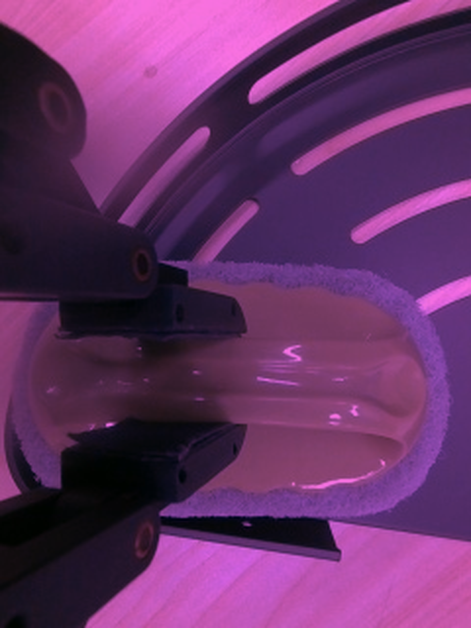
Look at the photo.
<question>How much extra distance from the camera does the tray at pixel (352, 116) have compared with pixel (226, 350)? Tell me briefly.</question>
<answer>Around 94 mm deeper.</answer>
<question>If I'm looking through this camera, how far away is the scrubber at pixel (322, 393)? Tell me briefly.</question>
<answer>Depth: 94 mm.</answer>
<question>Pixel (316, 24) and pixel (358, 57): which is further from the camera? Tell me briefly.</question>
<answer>Pixel (358, 57) is more distant.</answer>
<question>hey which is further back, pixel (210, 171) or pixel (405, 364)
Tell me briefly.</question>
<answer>The more distant is pixel (210, 171).</answer>
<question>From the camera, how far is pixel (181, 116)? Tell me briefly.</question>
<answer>The camera is 159 mm from pixel (181, 116).</answer>
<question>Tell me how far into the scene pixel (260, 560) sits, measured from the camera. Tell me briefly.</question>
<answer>I'd estimate 172 mm.</answer>
